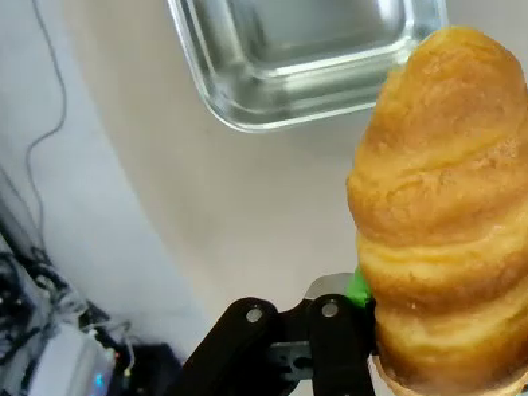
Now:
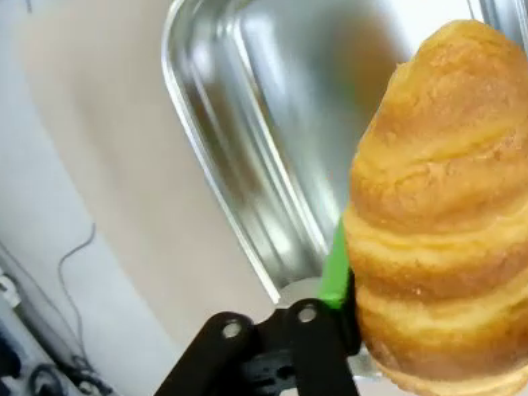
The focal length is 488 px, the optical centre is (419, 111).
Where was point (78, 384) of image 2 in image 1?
[35, 277]
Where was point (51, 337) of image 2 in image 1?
[12, 226]
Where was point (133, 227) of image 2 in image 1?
[85, 3]
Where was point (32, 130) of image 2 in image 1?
[16, 16]
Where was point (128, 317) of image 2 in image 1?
[88, 208]
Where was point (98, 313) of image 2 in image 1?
[60, 203]
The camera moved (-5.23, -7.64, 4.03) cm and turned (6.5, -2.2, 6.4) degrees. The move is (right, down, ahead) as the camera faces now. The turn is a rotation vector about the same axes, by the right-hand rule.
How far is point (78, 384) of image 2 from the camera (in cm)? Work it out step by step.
Same point in image 1: (35, 277)
Lens distortion: too large to triangulate
Depth ≈ 126.3 cm
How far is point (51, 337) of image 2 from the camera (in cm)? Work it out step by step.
Same point in image 1: (12, 226)
Lens distortion: too large to triangulate
Depth ≈ 125.7 cm
